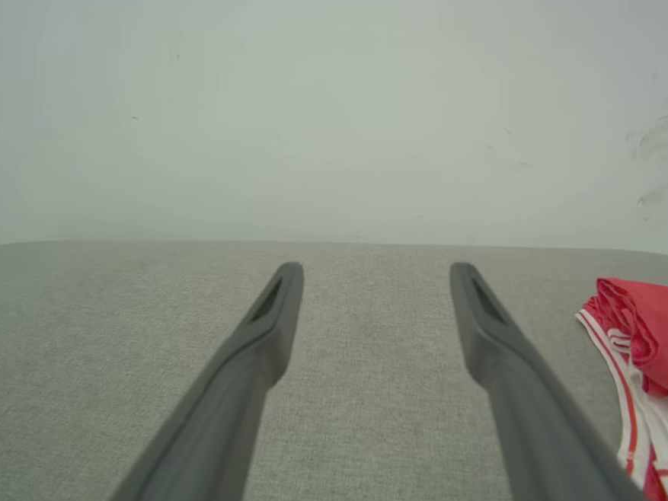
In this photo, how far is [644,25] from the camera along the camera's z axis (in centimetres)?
44.1

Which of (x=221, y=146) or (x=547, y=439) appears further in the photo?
(x=221, y=146)

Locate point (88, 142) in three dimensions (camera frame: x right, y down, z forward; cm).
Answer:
(-45.2, -20.2, 72.4)

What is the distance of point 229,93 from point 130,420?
1.706 ft

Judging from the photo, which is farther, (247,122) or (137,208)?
(137,208)

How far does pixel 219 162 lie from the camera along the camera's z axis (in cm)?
67.4

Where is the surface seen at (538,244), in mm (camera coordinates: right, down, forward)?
(347, -11, 597)

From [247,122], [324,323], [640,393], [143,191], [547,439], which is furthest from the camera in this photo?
[143,191]

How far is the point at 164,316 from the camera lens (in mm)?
365

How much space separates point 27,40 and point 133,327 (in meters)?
0.640

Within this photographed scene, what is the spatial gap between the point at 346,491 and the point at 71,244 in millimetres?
595

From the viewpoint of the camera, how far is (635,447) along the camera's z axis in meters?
0.197

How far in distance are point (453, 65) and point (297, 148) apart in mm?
275

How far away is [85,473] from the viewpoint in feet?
0.749

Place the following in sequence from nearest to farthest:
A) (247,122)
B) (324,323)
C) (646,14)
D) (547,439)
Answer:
(547,439), (324,323), (646,14), (247,122)

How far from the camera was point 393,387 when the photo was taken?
0.257 m

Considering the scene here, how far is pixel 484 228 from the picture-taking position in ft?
1.997

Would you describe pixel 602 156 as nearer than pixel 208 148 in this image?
Yes

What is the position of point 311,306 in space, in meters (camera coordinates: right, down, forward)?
(-0.021, 0.052, 0.355)

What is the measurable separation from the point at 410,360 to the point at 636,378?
15.8cm

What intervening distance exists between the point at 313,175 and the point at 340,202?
0.065 meters

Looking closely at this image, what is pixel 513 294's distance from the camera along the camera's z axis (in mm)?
345

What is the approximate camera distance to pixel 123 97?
66.9 cm
